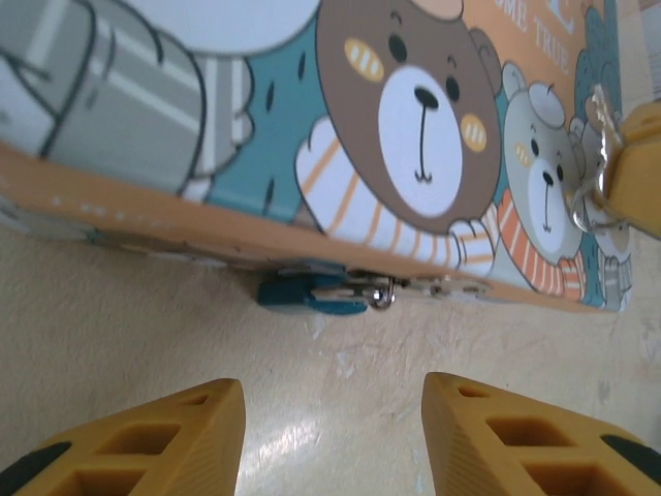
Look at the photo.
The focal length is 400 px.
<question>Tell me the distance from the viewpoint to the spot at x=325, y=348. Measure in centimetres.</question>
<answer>The spot at x=325, y=348 is at a depth of 14.2 cm.</answer>
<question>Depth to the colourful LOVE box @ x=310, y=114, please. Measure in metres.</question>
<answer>From where the picture was taken, the colourful LOVE box @ x=310, y=114 is about 0.054 m away.</answer>
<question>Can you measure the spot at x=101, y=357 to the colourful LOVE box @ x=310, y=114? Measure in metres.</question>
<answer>From the spot at x=101, y=357 to the colourful LOVE box @ x=310, y=114 it is 0.084 m.</answer>
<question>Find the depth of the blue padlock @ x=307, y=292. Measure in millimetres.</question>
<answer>Looking through the camera, the blue padlock @ x=307, y=292 is about 109 mm away.</answer>
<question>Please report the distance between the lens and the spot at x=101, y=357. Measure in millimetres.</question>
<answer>From the lens, the spot at x=101, y=357 is about 99 mm away.</answer>
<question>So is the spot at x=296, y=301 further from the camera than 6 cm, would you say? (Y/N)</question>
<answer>Y</answer>
